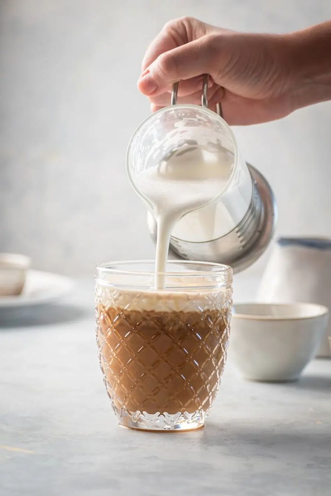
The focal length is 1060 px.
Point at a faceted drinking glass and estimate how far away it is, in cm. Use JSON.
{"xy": [162, 341], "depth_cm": 62.3}
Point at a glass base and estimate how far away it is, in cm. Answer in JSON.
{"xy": [163, 421], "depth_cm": 63.0}
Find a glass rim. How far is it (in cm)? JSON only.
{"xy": [152, 273], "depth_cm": 62.7}
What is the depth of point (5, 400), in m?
0.692
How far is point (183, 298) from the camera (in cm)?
62.3
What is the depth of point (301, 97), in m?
0.863
